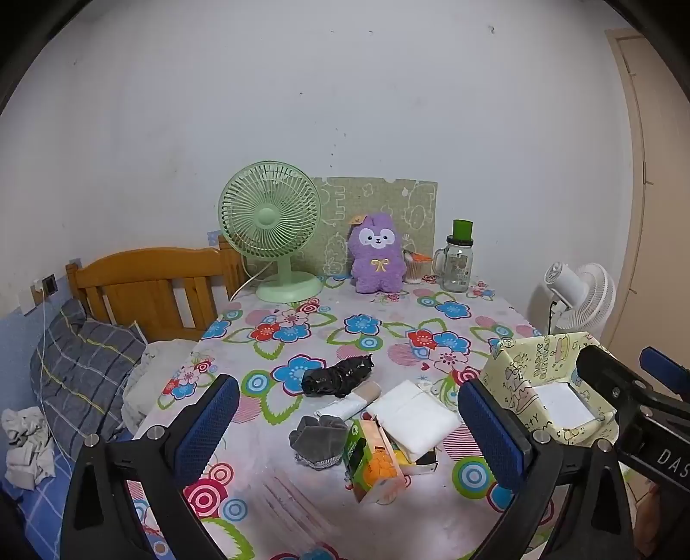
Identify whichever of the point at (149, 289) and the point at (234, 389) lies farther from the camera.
The point at (149, 289).

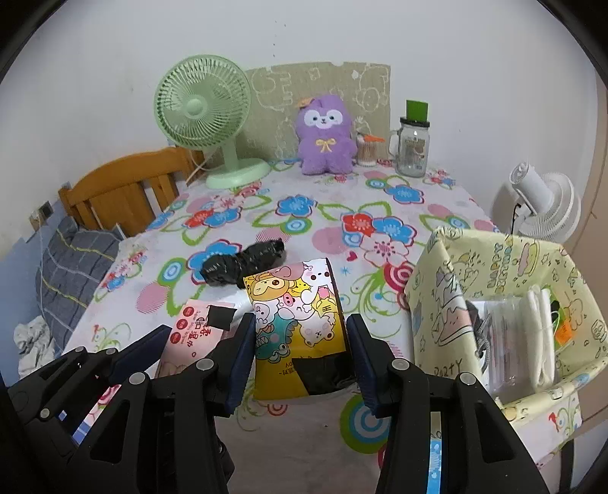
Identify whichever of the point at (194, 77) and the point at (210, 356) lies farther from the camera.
The point at (194, 77).

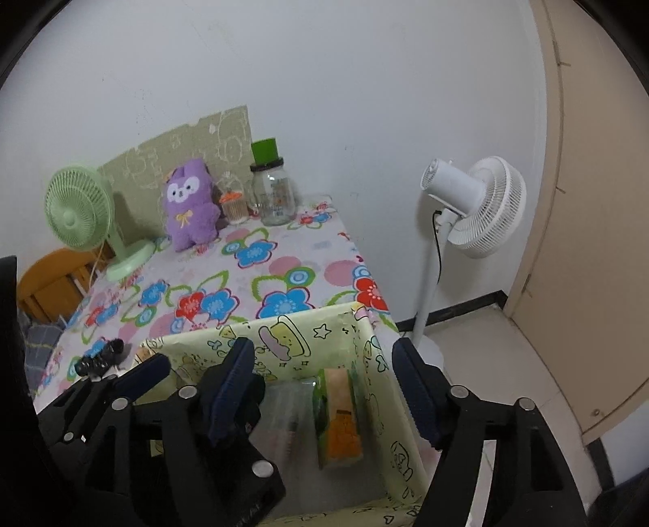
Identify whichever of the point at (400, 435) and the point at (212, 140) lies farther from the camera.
The point at (212, 140).

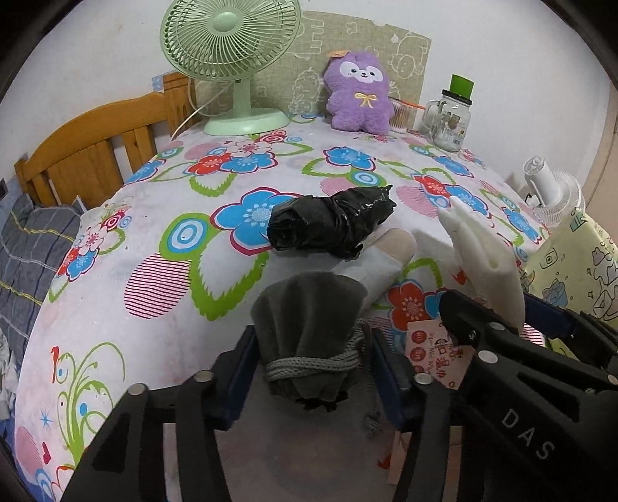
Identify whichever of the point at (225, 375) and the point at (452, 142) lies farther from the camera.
The point at (452, 142).

